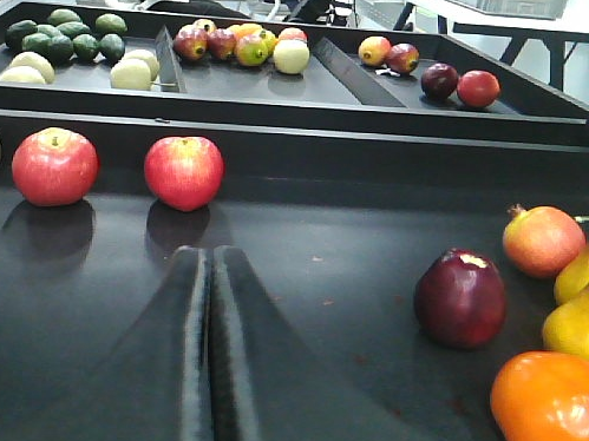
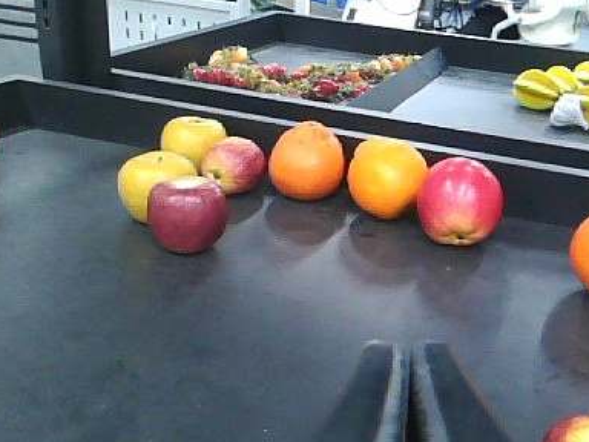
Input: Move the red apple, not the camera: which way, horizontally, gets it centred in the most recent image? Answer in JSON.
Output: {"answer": "left"}
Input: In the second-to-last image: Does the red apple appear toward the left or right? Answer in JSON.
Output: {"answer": "left"}
